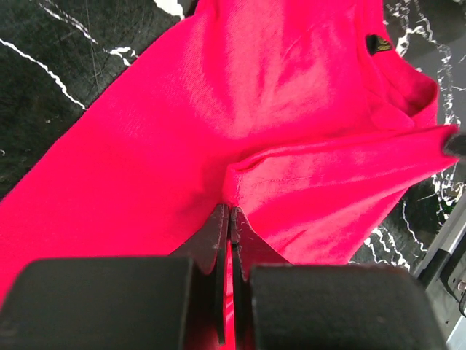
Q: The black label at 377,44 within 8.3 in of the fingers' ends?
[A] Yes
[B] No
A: A
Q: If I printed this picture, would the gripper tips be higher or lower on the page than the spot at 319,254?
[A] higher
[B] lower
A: A
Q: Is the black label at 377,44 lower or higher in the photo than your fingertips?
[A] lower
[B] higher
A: B
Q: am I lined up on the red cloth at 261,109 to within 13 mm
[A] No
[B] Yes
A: A
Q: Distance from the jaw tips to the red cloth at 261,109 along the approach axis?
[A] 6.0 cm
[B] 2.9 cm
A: A
